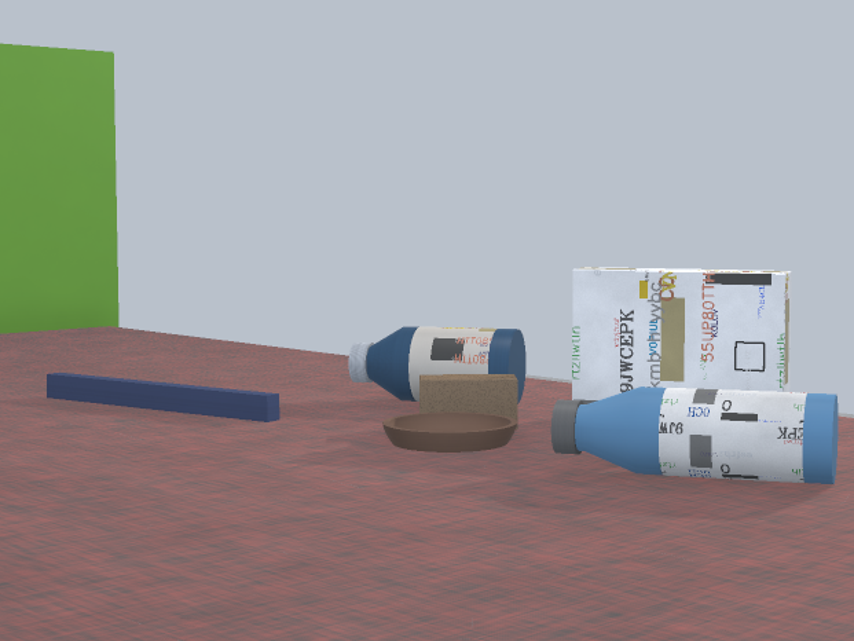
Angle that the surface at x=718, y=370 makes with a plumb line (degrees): 0
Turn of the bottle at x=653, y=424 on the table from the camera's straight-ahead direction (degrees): 71
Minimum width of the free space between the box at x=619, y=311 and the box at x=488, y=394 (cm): 4
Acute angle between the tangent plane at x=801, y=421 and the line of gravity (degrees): 30
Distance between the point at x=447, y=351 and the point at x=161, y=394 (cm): 20
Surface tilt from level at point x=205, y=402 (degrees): 90
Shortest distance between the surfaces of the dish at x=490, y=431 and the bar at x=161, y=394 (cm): 11
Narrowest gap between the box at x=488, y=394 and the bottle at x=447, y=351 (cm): 6
